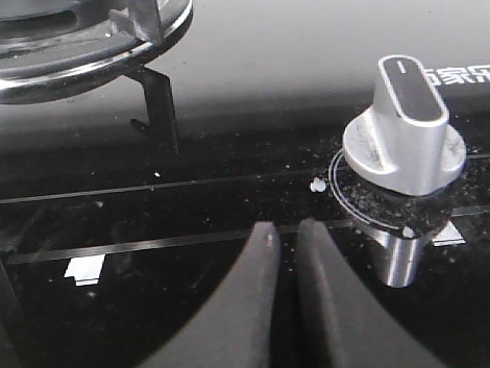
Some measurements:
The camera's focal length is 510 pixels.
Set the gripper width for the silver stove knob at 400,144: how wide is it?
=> 3.7 centimetres
